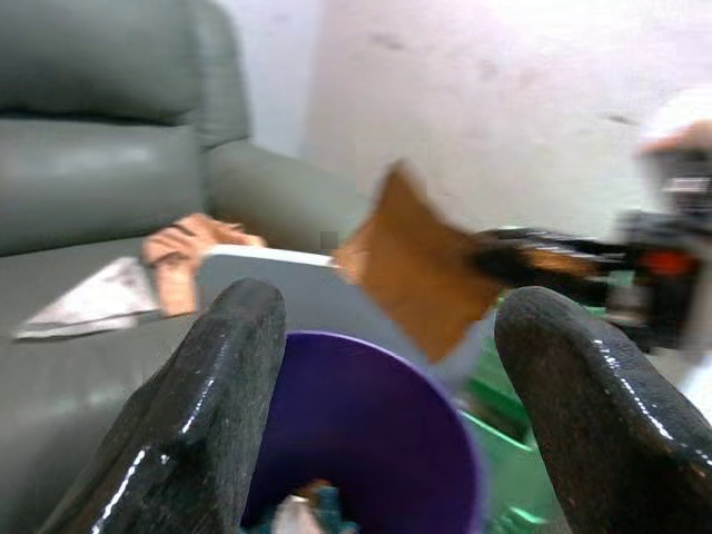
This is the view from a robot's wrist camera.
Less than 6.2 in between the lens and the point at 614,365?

yes

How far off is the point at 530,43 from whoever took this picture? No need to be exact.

Looks like 101 cm.

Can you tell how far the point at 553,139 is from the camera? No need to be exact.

That's 100 cm.

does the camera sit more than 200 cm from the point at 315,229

no

